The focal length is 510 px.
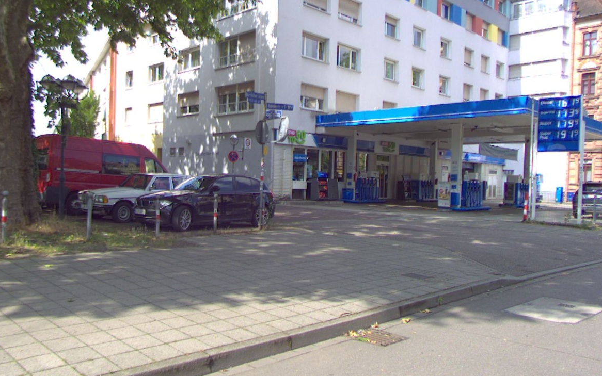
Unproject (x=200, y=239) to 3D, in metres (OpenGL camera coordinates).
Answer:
(-2.14, -1.06, -10.70)

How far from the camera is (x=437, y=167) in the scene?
129 ft

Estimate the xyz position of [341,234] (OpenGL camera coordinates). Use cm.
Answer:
(96, -112, -1304)

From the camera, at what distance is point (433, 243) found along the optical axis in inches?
496

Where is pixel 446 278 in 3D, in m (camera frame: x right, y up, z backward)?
(2.24, -1.36, -8.46)

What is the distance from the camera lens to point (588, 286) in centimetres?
894

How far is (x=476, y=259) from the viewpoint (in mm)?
10783

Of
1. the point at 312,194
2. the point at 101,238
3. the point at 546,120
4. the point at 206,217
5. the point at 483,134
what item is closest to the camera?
the point at 101,238

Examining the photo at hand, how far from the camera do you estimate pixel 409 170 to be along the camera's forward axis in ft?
125

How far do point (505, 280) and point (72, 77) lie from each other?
35.7ft

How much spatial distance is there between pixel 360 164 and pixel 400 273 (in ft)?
82.4

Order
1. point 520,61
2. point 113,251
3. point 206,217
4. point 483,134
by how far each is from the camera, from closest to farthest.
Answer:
point 113,251 < point 206,217 < point 483,134 < point 520,61

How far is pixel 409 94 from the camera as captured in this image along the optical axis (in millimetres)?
37655

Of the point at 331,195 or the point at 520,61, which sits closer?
the point at 331,195

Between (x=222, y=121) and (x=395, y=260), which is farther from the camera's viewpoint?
(x=222, y=121)

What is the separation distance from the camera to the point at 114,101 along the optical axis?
4034cm

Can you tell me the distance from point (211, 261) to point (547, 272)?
6143 millimetres

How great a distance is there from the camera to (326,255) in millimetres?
9800

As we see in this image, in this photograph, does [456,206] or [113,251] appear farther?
[456,206]

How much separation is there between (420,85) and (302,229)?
93.0 feet

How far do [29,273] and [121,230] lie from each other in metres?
5.13

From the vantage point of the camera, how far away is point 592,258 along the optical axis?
39.9ft

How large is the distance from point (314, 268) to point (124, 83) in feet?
117
